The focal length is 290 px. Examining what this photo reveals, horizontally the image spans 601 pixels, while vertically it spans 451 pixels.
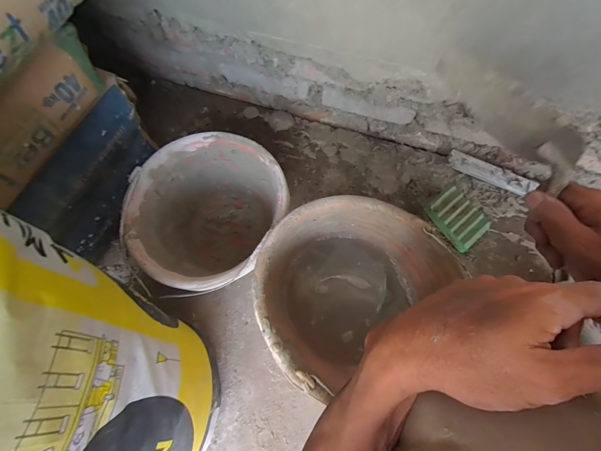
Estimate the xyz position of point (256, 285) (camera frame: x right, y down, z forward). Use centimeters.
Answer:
(-5.6, 7.5, 36.0)

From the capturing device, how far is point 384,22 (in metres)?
0.383

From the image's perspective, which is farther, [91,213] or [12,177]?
[91,213]

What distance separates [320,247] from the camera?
48.8cm

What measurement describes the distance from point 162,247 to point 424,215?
50.8cm

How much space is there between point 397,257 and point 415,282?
47 millimetres

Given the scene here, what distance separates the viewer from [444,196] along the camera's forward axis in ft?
1.874

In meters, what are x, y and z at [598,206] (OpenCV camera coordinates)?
(0.276, -0.017, 0.266)

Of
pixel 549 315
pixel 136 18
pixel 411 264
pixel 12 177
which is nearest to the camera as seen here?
pixel 549 315

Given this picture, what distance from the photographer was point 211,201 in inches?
23.40

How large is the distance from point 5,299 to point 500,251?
717 millimetres

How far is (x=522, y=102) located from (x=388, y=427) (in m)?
0.300

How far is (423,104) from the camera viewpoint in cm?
53.6

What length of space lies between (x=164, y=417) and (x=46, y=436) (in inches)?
5.79

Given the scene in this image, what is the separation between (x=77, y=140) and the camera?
403 mm

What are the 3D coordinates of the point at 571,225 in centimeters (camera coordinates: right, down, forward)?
(25.6, 0.0, 27.0)

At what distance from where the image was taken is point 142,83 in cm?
65.6

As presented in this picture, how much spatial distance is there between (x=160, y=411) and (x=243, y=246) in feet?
0.920

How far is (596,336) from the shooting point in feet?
1.548

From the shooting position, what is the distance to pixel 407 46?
0.405m

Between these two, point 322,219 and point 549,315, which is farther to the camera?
point 322,219

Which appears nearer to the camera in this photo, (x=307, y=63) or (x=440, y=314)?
(x=440, y=314)

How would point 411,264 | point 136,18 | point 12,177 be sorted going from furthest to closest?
point 136,18
point 411,264
point 12,177
